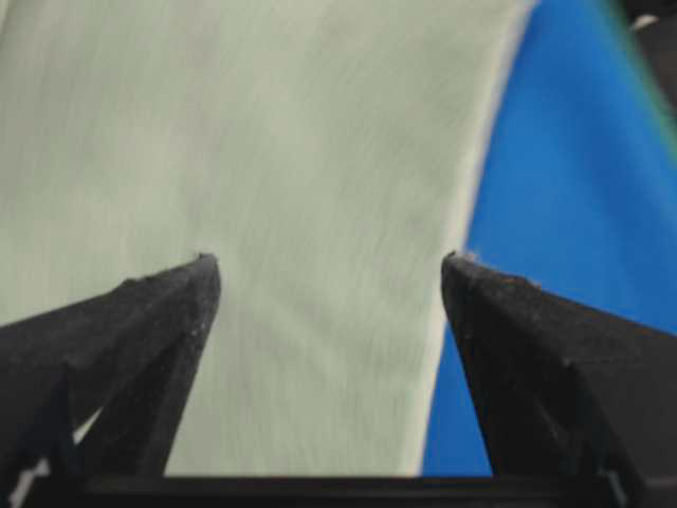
> How far into the scene is the point at (423,176), counting from the camera? Use centimeters. Tell me briefly.
Looking through the camera, the point at (423,176) is about 31.7 cm away.
> is the point at (252,179) nearer to camera compared to the point at (601,339)
nope
> How much distance separates the camera from the point at (654,101)? Use centimeters. Tell me briefly.
The camera sees the point at (654,101) at a depth of 32.5 cm.
> Please report the distance between the lens and the point at (609,224). Use centimeters. Tell me briefly.
The estimated depth of the point at (609,224) from the camera is 31.1 cm.
> i need the depth for the point at (185,221)
Use centimeters. Tell me briefly.
In this image, the depth of the point at (185,221) is roughly 31.1 cm.
> camera to the point at (404,42) distance pls
Use centimeters. Tell me briefly.
From where the picture was taken, the point at (404,42) is about 33.0 cm away.
